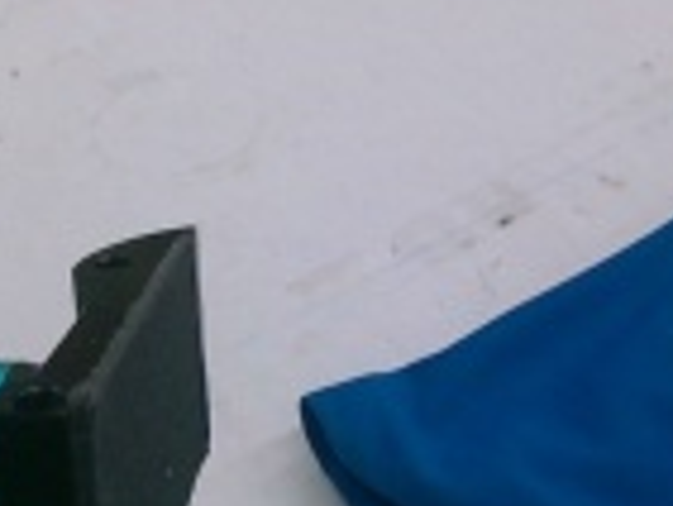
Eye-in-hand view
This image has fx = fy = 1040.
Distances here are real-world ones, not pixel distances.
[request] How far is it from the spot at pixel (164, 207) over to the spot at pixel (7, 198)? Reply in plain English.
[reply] The segment joining the spot at pixel (164, 207) and the spot at pixel (7, 198) has a length of 43 mm.
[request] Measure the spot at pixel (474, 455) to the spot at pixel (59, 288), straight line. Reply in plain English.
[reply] Straight-line distance, the spot at pixel (474, 455) to the spot at pixel (59, 288): 112 mm.
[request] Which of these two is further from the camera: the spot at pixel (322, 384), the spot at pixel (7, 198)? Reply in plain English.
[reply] Between the spot at pixel (7, 198) and the spot at pixel (322, 384), the one that lies farther from the camera is the spot at pixel (7, 198).
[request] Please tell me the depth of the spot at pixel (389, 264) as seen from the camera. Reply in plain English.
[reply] From where the picture was taken, the spot at pixel (389, 264) is about 255 mm away.
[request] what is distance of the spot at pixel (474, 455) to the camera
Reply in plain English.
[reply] The z-distance from the camera to the spot at pixel (474, 455) is 203 mm.
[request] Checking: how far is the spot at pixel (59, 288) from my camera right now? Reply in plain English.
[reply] Measured from the camera, the spot at pixel (59, 288) is 254 mm away.
